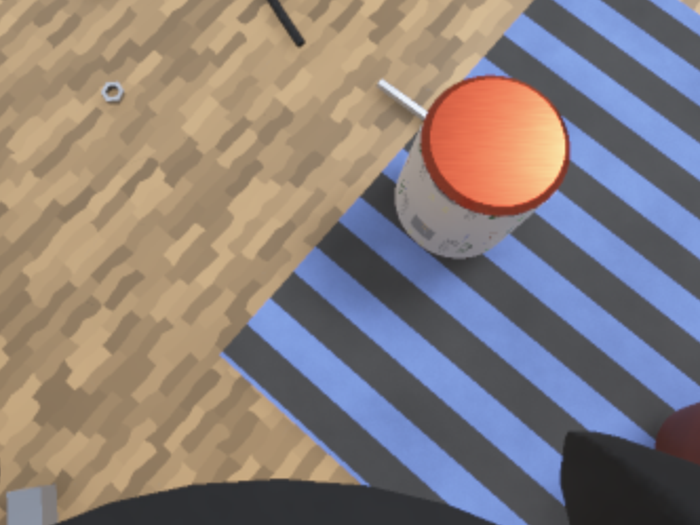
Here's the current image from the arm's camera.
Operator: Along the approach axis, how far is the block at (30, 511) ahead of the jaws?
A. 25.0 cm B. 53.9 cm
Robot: A.
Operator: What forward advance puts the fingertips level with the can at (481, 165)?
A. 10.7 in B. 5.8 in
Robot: A.
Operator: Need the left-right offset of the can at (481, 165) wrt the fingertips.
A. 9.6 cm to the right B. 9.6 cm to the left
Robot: A.
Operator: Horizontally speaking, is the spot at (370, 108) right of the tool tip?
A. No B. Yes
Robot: B.
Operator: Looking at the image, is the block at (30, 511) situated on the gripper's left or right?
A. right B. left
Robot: B.
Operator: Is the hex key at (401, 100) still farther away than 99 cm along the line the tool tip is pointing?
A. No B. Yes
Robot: A.
